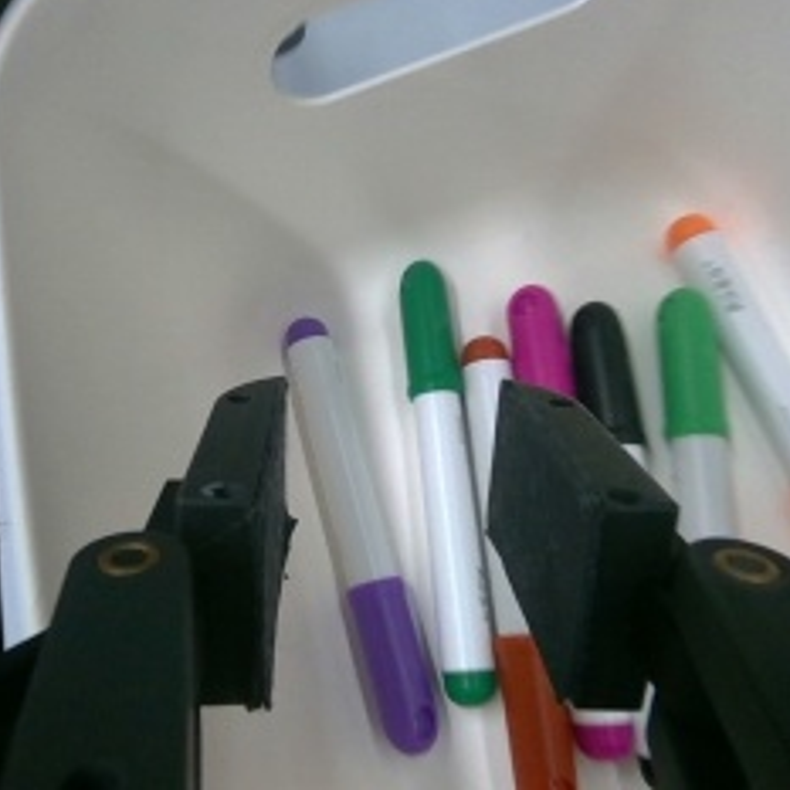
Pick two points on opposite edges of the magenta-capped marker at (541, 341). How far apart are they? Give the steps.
Actual size ≈ 1.7 cm
Edge pixels: (510, 345), (567, 338)
Apparent size = √((567 - 510)² + (345 - 338)²) = 57 px
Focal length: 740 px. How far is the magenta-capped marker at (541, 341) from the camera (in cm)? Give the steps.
Distance from the camera = focal length · actual size / apparent size = 740 · 1.7 / 57 = 22.1 cm
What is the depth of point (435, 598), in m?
0.209
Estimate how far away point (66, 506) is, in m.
0.107
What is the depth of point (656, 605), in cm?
7.3
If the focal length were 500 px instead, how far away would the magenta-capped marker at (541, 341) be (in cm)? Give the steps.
Distance from the camera = focal length · actual size / apparent size = 500 · 1.7 / 57 = 14.9 cm
